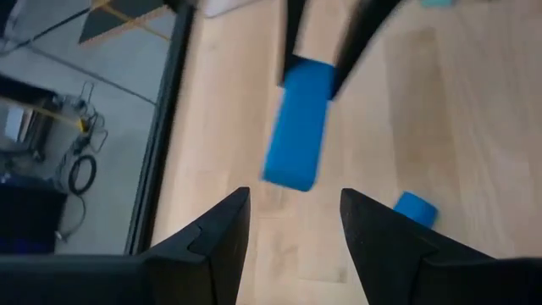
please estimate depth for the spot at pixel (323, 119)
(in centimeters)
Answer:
13.4 cm
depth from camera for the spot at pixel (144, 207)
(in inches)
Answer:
14.1 in
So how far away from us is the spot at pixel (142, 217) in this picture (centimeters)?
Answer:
35.4 cm
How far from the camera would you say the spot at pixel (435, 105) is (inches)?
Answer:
9.9 in
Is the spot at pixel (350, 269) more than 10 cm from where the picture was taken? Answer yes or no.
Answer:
Yes
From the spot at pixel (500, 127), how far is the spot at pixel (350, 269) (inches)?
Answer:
6.8 in
